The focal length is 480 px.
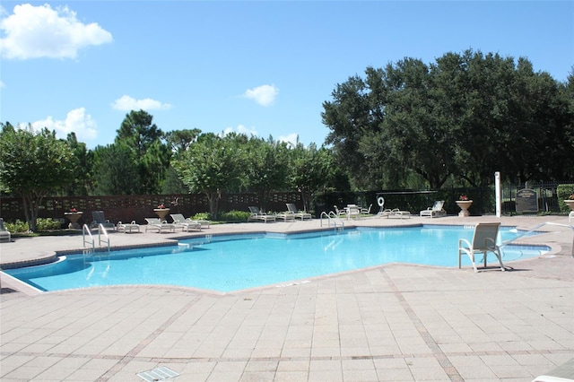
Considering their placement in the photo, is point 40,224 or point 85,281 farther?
point 40,224

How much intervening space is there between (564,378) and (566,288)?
213 inches

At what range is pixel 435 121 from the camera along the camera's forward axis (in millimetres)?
25859

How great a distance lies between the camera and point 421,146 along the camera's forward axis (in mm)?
26203

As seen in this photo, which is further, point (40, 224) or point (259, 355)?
point (40, 224)

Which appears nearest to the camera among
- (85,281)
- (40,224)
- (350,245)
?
(85,281)

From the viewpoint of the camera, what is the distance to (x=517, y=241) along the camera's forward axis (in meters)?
14.1

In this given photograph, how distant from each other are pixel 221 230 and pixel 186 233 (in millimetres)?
1636

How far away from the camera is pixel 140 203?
25.5 meters

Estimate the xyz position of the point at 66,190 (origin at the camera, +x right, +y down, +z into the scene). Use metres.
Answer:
(-14.33, -0.03, 31.30)

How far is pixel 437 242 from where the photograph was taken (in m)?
17.2

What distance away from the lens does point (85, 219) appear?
23672mm

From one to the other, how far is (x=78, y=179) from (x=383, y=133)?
1952 centimetres

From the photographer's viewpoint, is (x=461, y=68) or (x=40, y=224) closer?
(x=40, y=224)

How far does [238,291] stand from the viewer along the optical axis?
7.55 m

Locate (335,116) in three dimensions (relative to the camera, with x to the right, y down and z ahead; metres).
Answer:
(3.23, -4.95, 31.78)

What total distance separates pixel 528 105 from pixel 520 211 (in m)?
5.89

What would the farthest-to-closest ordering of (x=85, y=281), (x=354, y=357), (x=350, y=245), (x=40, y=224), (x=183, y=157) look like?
(x=183, y=157)
(x=40, y=224)
(x=350, y=245)
(x=85, y=281)
(x=354, y=357)

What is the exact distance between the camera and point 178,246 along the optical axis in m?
16.8

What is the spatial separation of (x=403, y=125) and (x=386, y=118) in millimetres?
1835

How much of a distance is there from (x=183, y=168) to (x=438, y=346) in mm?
22433

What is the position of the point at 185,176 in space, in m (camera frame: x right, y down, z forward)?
(-5.40, -0.78, 25.50)

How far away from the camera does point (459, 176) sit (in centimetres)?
3198
